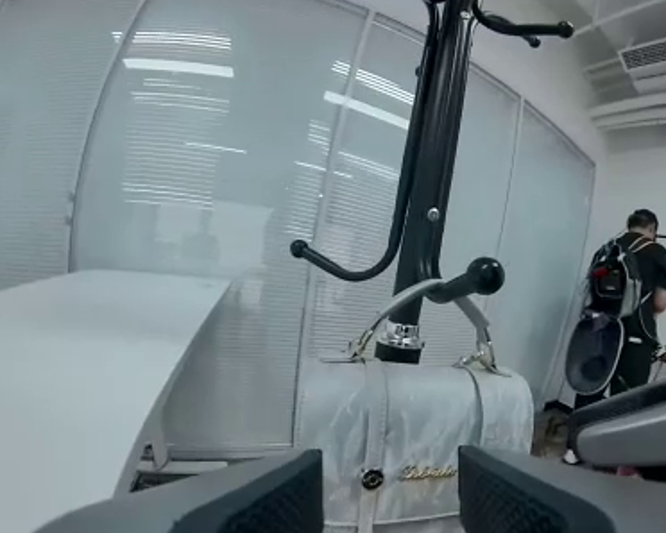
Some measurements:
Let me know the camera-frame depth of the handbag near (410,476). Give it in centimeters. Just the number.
14.0
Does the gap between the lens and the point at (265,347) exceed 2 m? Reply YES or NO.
NO
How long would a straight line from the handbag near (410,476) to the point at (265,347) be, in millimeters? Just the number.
1148
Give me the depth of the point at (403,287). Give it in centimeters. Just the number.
25.0
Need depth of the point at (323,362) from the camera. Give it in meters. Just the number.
0.182
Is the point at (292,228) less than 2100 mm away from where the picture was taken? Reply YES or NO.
YES
